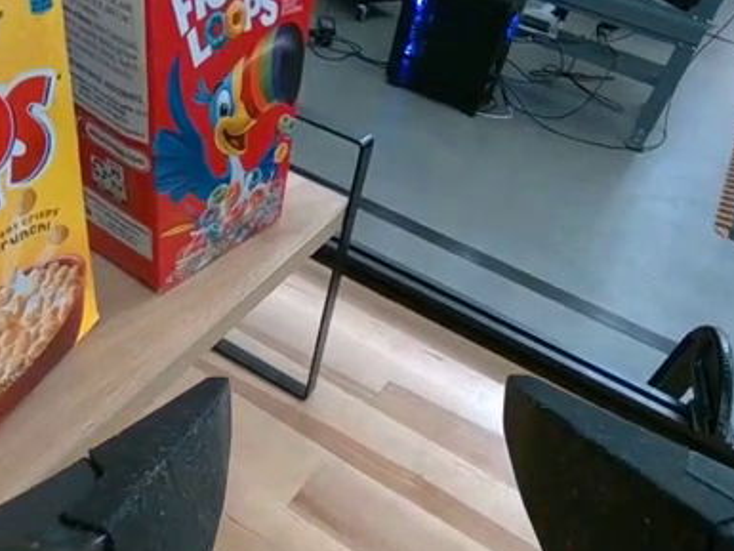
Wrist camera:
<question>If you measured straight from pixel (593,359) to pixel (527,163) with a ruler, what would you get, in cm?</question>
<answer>239 cm</answer>
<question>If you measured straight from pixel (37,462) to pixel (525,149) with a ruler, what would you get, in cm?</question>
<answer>281 cm</answer>
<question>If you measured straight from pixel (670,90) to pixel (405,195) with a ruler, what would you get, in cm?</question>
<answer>161 cm</answer>
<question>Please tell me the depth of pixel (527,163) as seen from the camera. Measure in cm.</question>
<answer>270 cm</answer>
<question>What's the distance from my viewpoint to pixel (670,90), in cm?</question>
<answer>307 cm</answer>
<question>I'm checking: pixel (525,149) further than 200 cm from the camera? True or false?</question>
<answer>True</answer>
